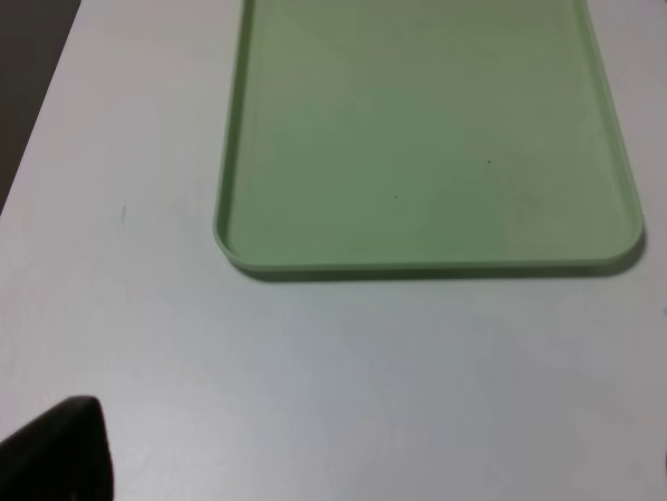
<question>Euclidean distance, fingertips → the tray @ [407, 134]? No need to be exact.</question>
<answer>359 mm</answer>
